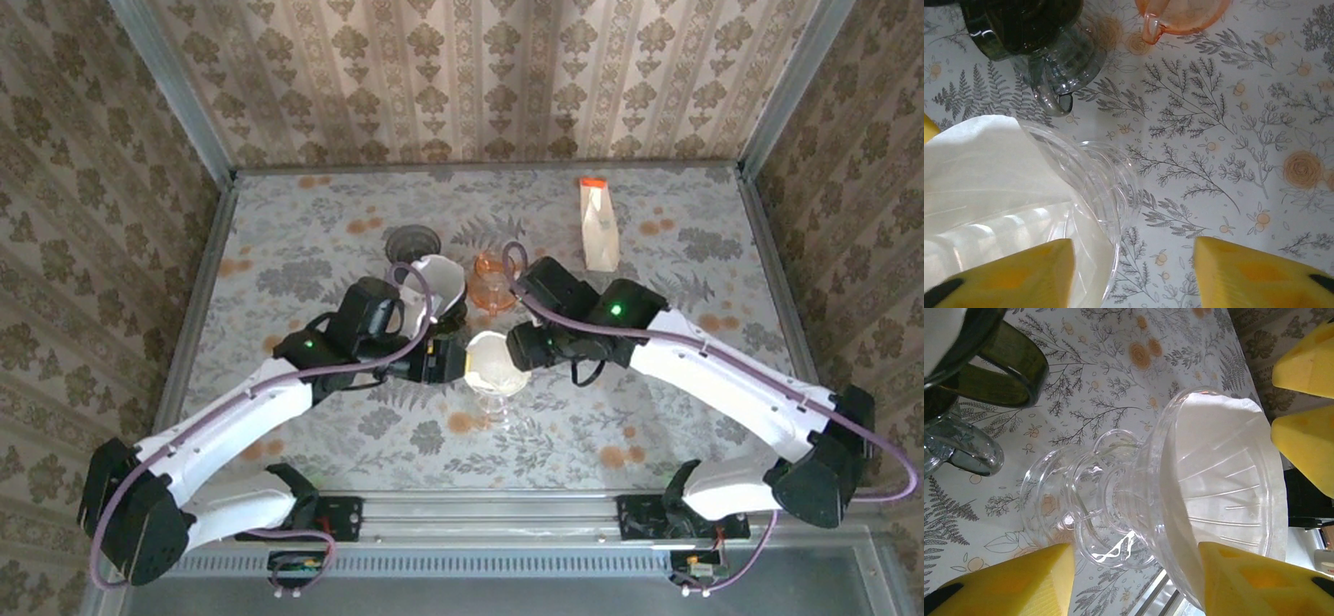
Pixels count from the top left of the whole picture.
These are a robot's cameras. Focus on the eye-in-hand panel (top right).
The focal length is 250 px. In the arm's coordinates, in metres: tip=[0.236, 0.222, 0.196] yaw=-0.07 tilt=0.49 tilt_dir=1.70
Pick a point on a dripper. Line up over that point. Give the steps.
Dripper: pixel (1021, 26)
Where the gripper would land: (1150, 193)
Offset right in the image: about -0.088 m
Offset up in the image: about 0.134 m
Image right, in the arm's axes = (cos(yaw), sin(yaw)) = (cos(-0.07), sin(-0.07)) = (0.998, -0.070)
Image up, in the arm's axes = (-sin(yaw), cos(yaw)) = (0.070, 0.998)
Move = offset right * image right + offset up * image up = -0.088 * (0.998, -0.070) + 0.134 * (0.070, 0.998) = (-0.078, 0.140) m
New position = tip + move = (0.236, 0.222) + (-0.078, 0.140) = (0.158, 0.362) m
Length of the move = sqrt((-0.078)^2 + 0.140^2) = 0.160 m
Lined up to begin with (within 0.02 m)? 0.160 >= 0.02, so no
